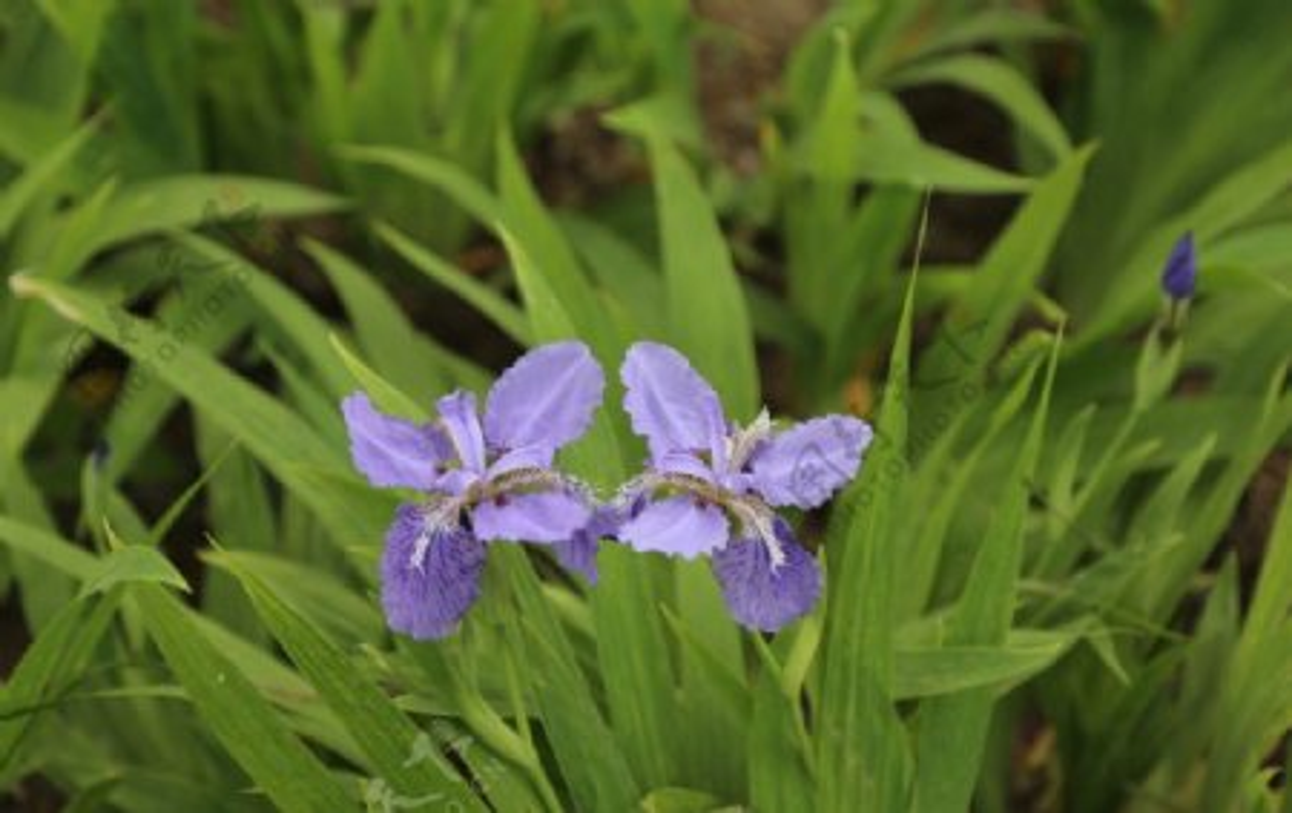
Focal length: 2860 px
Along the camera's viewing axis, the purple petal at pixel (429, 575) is 87 cm out.
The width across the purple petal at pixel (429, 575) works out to 3 cm.
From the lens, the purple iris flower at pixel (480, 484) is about 87 cm away.
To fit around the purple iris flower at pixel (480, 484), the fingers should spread 9 cm.
